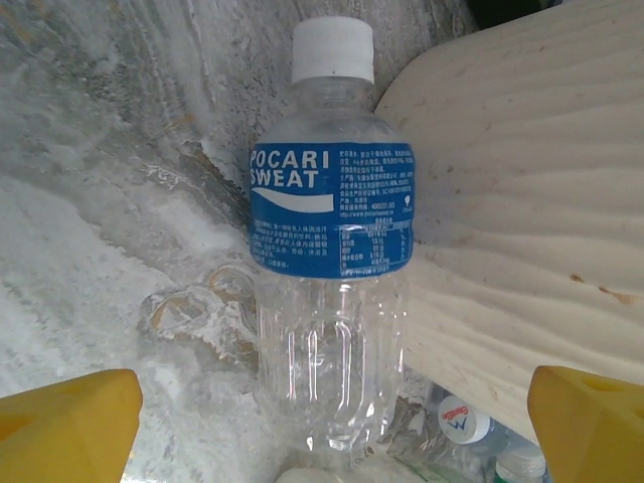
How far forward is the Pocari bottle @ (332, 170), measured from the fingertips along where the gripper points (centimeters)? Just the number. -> 5.6
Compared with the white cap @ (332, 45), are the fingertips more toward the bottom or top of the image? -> bottom
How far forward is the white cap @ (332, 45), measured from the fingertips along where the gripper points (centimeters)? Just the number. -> 8.2
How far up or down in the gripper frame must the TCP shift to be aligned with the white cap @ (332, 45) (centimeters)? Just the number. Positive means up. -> 7.4
